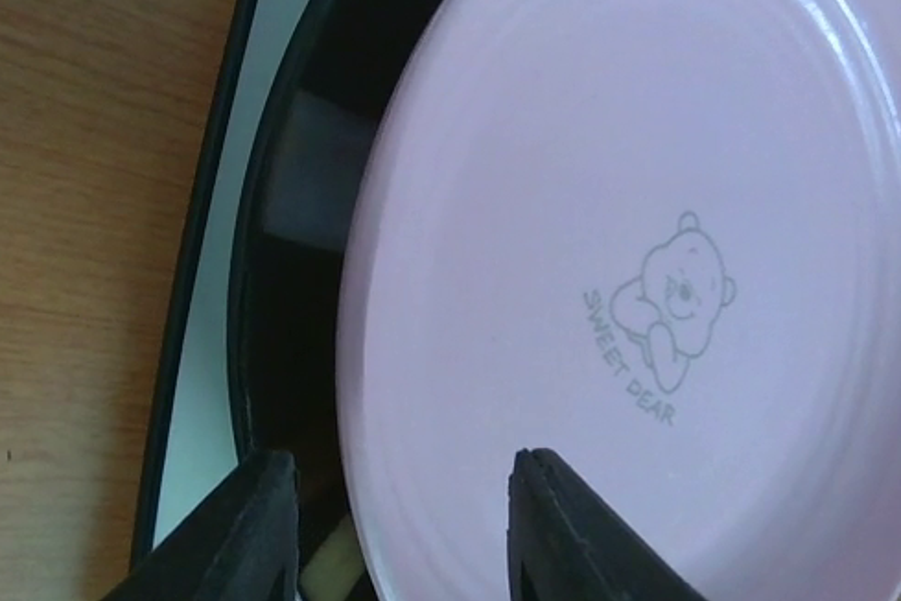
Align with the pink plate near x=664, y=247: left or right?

Right

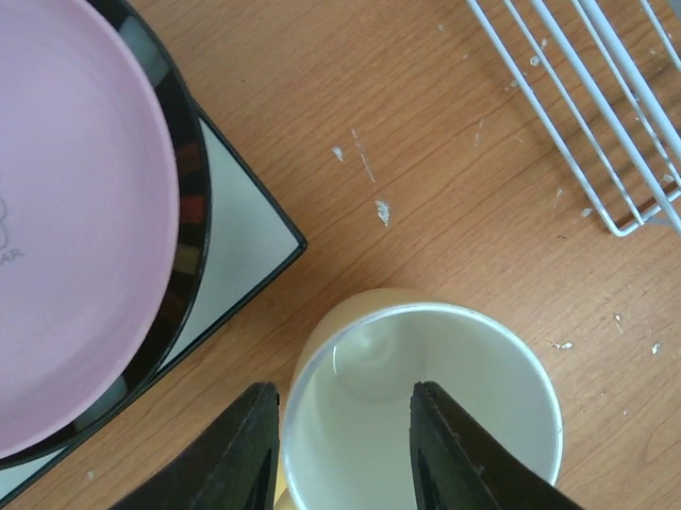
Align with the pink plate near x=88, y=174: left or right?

Left

